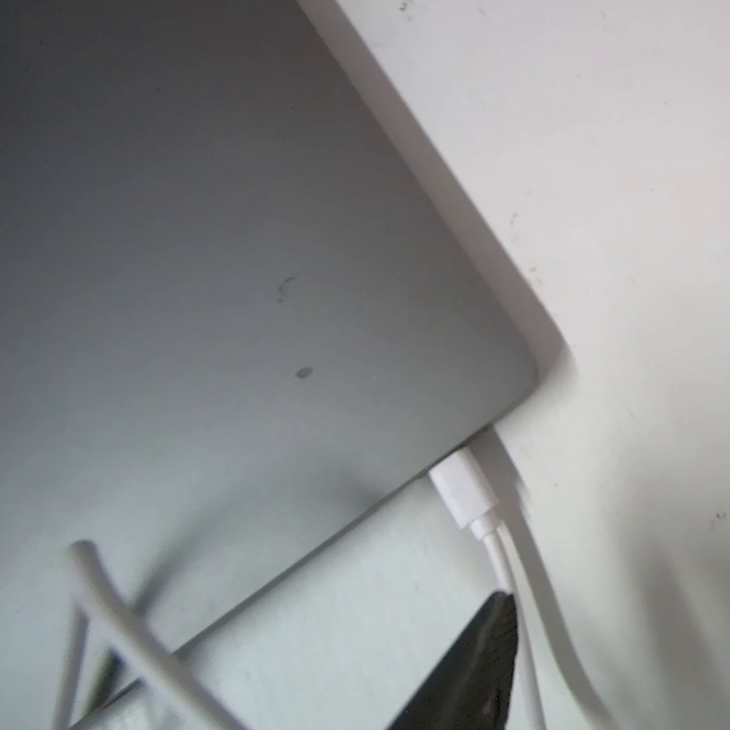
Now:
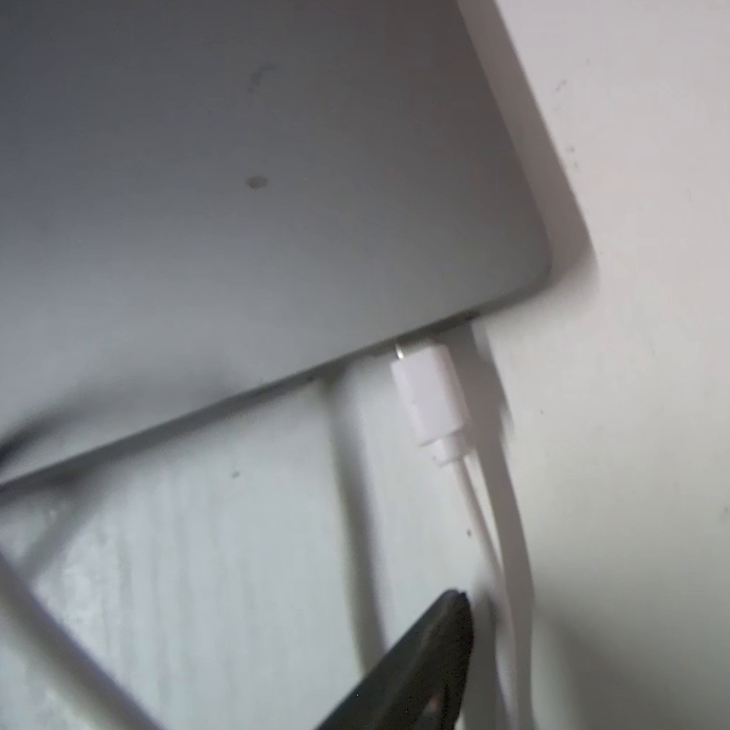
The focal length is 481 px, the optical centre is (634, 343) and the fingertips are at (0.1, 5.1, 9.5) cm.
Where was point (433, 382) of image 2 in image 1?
[464, 477]
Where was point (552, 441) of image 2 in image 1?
[568, 505]
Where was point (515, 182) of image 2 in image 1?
[496, 315]
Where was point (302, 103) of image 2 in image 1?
[321, 300]
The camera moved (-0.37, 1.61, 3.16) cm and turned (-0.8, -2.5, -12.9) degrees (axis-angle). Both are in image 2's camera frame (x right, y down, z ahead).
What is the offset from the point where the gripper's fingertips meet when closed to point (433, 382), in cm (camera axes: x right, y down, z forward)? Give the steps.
In image 1: (464, 477)
Lens distortion: small, but non-square pixels can throw off triangulation
Estimated depth ≈ 9.5 cm
Right of the camera = (x − centre x) × depth / focal length = (433 − 634) × 9.5 / 481 = -4.0 cm
Down from the camera = (y − centre y) × depth / focal length = (382 − 343) × 9.5 / 481 = 0.8 cm
From the fingertips = (right, down, depth) − fingertips = (-4.0, 0.8, 9.5) − (0.1, 5.1, 9.5) = (-4.1, -4.3, 0.0) cm
Would closing now pinch that exact spot? no
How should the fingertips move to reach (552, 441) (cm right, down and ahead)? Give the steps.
In image 1: (568, 505)
Lens distortion: small, but non-square pixels can throw off triangulation
Estimated depth ≈ 10.6 cm
Right of the camera ≈ -1.8 cm
Down from the camera ≈ 2.0 cm
From the fingertips = (right, down, depth) − fingertips = (-1.8, 2.0, 10.6) − (0.1, 5.1, 9.5) = (-1.9, -3.1, 1.1) cm
Would closing now pinch that exact spot? no
